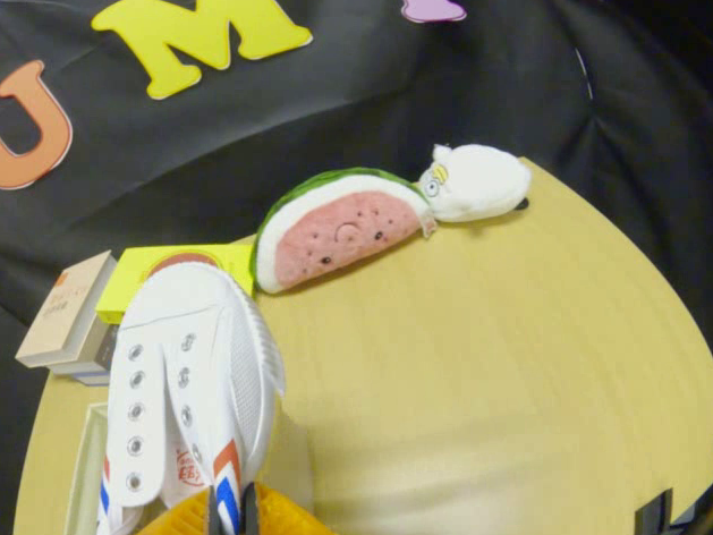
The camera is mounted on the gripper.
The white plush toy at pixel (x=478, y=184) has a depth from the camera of 535 millimetres.
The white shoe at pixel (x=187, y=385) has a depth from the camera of 132 millimetres.
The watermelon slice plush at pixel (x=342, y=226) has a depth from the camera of 524 millimetres.
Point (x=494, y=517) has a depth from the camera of 253 millimetres.
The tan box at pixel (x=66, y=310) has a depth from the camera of 481 millimetres.
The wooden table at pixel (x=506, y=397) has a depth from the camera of 361 millimetres.
